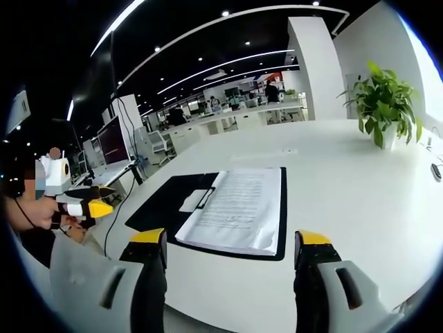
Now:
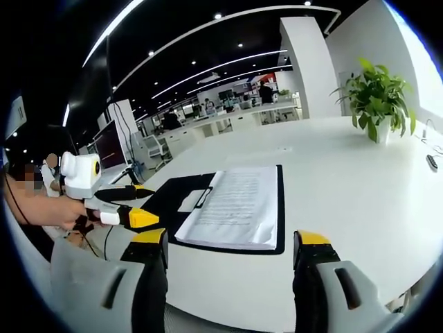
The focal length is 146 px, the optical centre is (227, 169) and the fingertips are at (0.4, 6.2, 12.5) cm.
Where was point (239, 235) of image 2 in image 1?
[240, 239]
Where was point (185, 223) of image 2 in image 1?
[186, 223]
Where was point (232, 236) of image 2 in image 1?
[232, 240]
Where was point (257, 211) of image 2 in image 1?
[259, 215]
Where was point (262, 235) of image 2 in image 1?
[262, 241]
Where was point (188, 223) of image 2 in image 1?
[189, 223]
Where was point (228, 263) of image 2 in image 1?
[229, 267]
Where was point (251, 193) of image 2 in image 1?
[254, 196]
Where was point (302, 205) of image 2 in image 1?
[304, 210]
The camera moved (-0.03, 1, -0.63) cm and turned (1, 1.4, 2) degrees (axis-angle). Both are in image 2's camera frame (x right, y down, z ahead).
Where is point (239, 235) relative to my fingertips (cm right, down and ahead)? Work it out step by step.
Same point in image 1: (240, 239)
Lens distortion: small
Without the rotation = (240, 239) rotated by (-1, -1.4, -2) degrees = (239, 242)
Disparity in y = 242 − 235 = 7 px, too small to triangulate
Estimated depth ≈ 25.2 cm
Right of the camera ≈ 2.3 cm
Down from the camera ≈ 12.2 cm
Offset = (right, down, depth) − fingertips = (2.3, 12.2, 25.2) − (0.4, 6.2, 12.5) = (1.9, 6.0, 12.7) cm
Is that point where the fingertips would close? no
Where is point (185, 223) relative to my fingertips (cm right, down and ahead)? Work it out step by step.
Same point in image 1: (186, 223)
Lens distortion: small
Without the rotation = (186, 223) rotated by (-1, -1.4, -2) degrees = (184, 228)
Disparity in y = 228 − 223 = 5 px, too small to triangulate
Estimated depth ≈ 32.8 cm
Right of the camera ≈ -10.1 cm
Down from the camera ≈ 12.9 cm
Offset = (right, down, depth) − fingertips = (-10.1, 12.9, 32.8) − (0.4, 6.2, 12.5) = (-10.5, 6.7, 20.3) cm
Is that point where the fingertips would close? no
